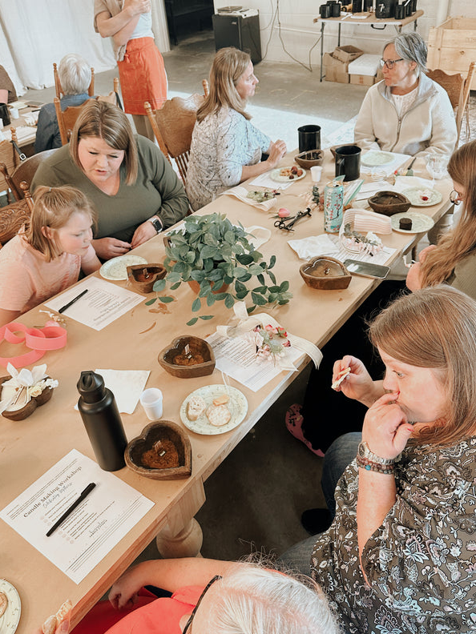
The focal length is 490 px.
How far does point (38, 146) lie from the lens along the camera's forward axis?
314cm

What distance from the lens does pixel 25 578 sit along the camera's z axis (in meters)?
1.00

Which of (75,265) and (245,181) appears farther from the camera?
(245,181)

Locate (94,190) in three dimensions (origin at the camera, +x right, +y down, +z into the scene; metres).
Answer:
(-0.63, -0.56, 2.15)

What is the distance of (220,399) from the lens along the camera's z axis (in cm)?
133

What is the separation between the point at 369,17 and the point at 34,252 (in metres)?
5.02

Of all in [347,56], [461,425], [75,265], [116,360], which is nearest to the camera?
[461,425]

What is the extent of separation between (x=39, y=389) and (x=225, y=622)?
86cm

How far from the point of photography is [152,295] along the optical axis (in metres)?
1.76

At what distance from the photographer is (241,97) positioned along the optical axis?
2577mm

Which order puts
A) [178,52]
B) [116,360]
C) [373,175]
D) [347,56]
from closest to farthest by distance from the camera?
[116,360]
[373,175]
[347,56]
[178,52]

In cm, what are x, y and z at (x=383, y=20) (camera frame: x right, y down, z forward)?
(149, -304, 500)

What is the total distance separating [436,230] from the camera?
2631 millimetres

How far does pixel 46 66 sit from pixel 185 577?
292 inches

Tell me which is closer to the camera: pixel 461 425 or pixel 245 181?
pixel 461 425

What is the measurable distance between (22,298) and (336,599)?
4.37 ft

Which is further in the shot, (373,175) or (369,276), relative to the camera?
(373,175)

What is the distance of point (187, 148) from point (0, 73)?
201cm

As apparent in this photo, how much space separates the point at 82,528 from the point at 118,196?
5.01ft

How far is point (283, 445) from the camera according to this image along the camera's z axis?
213 cm

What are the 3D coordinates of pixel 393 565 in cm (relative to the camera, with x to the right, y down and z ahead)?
(29, 46, 93)

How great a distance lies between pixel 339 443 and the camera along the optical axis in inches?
61.4

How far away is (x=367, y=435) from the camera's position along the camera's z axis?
3.37 ft
